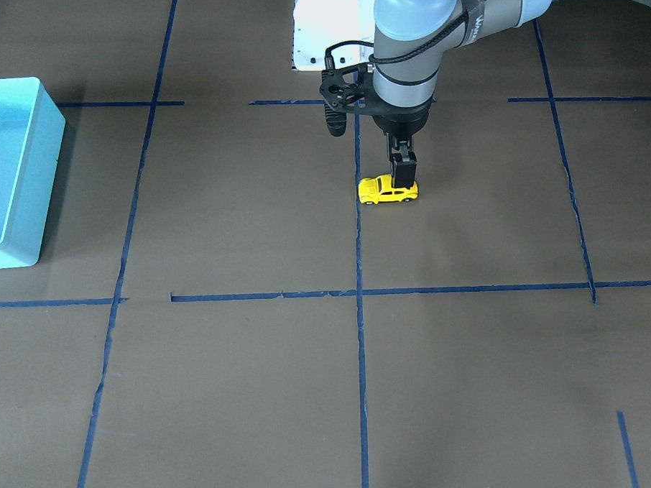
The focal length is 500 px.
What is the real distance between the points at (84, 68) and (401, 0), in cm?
85.1
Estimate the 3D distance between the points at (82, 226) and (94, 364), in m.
0.24
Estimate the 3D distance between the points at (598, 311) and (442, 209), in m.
0.32
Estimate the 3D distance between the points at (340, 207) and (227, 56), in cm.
42.3
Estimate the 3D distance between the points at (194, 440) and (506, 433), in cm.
46.6
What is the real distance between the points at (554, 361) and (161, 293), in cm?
65.3
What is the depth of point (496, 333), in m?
0.81
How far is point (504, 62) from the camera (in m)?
1.06
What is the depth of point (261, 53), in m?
1.03
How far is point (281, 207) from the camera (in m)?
0.89
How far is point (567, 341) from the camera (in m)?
0.82
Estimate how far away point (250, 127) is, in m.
0.96
